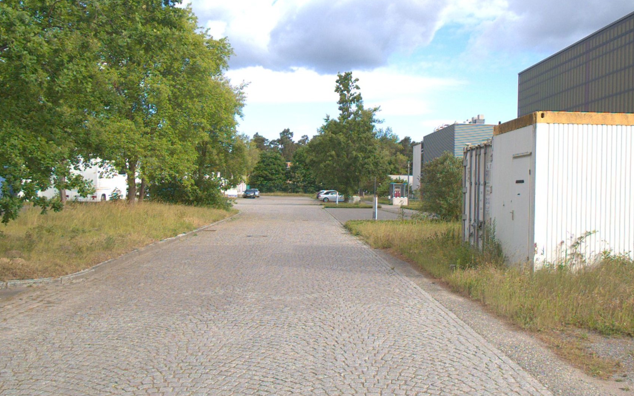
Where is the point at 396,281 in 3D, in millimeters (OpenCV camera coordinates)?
(1340, 1331, 10235)

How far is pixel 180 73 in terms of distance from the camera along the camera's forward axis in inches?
1107

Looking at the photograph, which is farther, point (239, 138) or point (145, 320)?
point (239, 138)

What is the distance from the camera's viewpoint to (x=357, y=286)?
968 cm

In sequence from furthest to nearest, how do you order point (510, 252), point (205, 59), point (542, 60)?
point (542, 60) → point (205, 59) → point (510, 252)

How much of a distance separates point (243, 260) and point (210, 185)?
2467cm

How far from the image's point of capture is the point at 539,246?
10227mm

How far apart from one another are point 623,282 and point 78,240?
37.8ft

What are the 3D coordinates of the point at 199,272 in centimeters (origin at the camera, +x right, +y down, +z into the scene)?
(-216, 130, 1130)

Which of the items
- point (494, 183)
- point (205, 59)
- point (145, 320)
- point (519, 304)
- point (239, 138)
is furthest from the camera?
point (239, 138)

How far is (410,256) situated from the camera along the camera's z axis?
1399cm

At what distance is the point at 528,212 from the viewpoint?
10545 millimetres

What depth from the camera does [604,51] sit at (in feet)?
111

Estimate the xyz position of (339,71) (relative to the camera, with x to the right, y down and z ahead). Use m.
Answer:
(2.49, -13.20, 66.29)

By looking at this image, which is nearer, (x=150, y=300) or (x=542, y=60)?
(x=150, y=300)

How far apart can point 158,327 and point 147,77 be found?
21.2 meters

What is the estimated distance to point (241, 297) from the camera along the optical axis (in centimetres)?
866

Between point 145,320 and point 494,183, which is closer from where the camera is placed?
point 145,320

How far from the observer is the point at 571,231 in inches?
402

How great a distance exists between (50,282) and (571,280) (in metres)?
8.10

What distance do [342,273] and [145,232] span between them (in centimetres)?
818

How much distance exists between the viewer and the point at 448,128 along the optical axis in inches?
2742

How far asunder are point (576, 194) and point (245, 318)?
615 cm
